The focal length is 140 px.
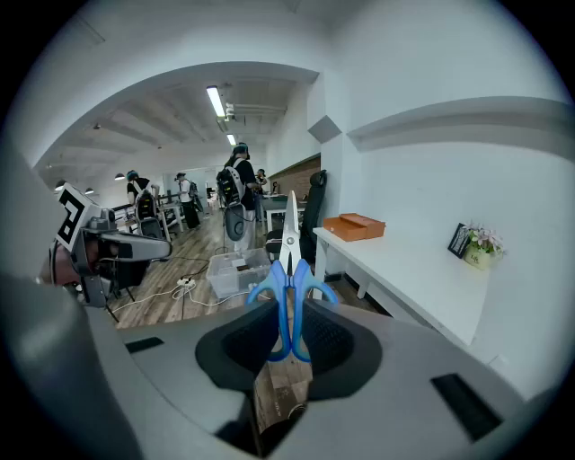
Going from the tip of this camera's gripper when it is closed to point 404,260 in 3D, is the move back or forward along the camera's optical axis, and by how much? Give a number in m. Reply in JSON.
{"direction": "forward", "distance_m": 0.343}

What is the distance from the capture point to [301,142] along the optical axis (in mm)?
2169

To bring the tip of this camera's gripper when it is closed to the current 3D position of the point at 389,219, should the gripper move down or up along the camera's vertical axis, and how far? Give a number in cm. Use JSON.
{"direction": "up", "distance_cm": 14.0}

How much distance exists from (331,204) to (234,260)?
4.378 feet

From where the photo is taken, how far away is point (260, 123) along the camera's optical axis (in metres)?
4.041

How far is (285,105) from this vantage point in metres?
2.667

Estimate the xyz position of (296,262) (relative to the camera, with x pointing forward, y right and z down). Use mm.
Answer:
(121, 8, 29)

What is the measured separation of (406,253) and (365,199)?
0.785 metres

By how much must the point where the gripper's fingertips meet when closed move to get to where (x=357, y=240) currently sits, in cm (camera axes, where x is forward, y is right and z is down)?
(54.3, 35.6, -0.4)

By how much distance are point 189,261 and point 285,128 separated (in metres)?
3.687

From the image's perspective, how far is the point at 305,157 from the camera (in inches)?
81.00

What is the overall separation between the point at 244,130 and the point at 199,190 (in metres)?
3.034

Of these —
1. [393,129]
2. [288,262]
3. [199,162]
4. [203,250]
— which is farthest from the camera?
[199,162]

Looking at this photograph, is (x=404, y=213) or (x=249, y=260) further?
(x=249, y=260)

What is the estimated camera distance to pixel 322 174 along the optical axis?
1400 mm

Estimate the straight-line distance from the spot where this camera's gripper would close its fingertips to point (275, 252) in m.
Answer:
1.284

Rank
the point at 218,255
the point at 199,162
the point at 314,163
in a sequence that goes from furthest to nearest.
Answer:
the point at 199,162
the point at 314,163
the point at 218,255

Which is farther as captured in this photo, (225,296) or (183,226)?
(183,226)

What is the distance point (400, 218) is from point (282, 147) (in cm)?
352.0

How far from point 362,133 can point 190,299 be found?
7.910ft

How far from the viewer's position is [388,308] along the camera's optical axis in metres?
0.940

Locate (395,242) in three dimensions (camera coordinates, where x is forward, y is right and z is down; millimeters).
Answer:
(629, 584, 62)

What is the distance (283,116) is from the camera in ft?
10.056

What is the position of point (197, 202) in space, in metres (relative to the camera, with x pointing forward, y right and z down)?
(3.803, -2.898, -0.894)

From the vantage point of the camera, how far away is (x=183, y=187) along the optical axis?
131.92 inches

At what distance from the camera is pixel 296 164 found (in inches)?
107.99

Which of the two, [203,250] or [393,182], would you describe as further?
[203,250]
